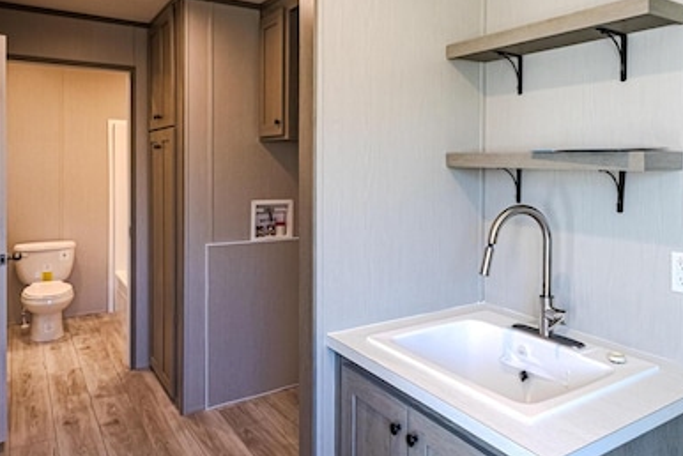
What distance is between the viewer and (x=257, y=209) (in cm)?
337

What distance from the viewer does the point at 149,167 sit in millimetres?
3789

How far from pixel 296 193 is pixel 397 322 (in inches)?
68.6

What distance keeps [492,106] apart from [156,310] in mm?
2651

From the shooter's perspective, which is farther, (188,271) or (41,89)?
(41,89)

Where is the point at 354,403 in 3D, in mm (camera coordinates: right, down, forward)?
(42, 513, 1700)

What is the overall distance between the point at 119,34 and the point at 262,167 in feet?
4.50

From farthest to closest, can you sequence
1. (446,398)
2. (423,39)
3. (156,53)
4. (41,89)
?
(41,89)
(156,53)
(423,39)
(446,398)

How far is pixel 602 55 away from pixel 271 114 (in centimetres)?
191

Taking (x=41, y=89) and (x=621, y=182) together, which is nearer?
(x=621, y=182)

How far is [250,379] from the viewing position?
346 cm

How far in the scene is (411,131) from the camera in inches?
74.4

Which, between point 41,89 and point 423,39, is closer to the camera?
point 423,39

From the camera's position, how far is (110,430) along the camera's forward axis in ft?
10.1

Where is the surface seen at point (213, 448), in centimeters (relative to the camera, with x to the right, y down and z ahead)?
(-64, 109, 292)

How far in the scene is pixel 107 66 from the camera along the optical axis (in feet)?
11.8

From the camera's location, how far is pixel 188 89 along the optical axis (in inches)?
119

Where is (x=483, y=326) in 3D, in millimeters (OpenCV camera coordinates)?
(481, 324, 1891)

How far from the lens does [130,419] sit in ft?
10.6

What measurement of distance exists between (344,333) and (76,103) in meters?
4.25

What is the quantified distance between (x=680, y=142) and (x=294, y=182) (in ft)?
7.70

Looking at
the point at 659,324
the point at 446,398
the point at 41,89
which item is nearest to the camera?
the point at 446,398

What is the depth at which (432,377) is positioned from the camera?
1432 millimetres
